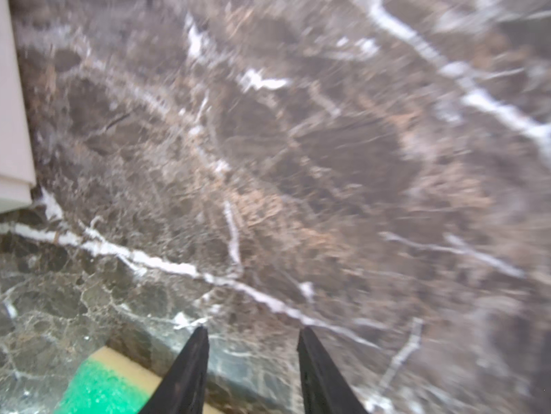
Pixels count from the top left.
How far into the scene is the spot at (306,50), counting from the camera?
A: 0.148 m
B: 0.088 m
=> A
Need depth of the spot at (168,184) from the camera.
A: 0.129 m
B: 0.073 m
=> A
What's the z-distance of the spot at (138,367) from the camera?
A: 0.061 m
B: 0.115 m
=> B
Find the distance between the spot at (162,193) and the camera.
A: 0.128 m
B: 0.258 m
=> A
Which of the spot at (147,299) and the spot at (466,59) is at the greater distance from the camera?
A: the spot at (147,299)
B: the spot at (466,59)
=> B
